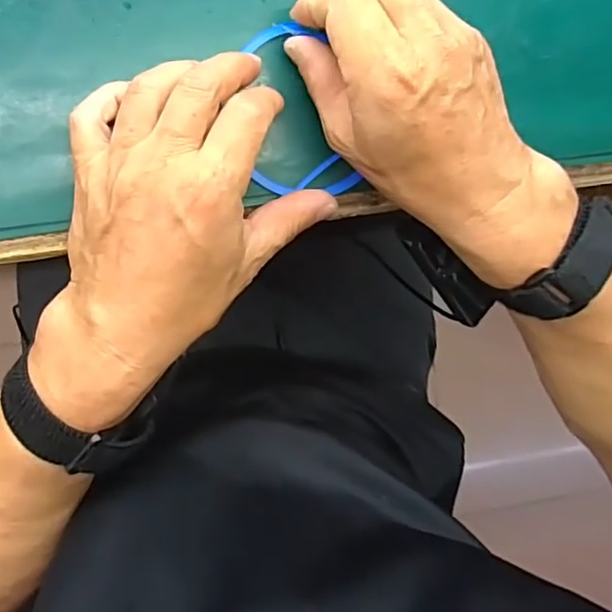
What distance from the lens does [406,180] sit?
27.0 cm

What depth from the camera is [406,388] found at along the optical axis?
0.552m

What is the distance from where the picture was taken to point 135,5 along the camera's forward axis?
258 millimetres

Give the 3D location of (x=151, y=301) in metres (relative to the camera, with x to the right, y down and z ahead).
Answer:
(-0.067, -0.002, 0.245)

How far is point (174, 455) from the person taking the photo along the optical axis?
0.334 metres

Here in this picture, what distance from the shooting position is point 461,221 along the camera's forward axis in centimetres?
28.0

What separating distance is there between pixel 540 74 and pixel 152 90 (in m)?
0.227

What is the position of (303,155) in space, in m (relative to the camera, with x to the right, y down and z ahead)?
(-0.002, -0.082, 0.304)

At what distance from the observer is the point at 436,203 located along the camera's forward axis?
0.278 meters

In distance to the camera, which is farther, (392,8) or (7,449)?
(7,449)

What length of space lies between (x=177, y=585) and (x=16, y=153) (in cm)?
20.6

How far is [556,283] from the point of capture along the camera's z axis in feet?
0.945

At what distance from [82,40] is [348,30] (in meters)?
0.130

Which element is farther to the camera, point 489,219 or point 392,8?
point 489,219

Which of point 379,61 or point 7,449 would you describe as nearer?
point 379,61

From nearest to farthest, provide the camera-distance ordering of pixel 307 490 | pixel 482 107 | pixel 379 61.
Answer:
pixel 379 61
pixel 482 107
pixel 307 490

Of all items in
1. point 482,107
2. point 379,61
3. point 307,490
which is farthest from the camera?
point 307,490

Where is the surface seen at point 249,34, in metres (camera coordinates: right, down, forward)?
(-0.029, -0.143, 0.280)

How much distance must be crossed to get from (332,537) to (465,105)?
21.6cm

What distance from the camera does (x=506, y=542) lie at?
139.3 cm

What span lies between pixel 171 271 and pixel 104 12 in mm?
138

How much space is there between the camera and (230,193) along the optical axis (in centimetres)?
23.9

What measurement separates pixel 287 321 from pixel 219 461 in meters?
0.201
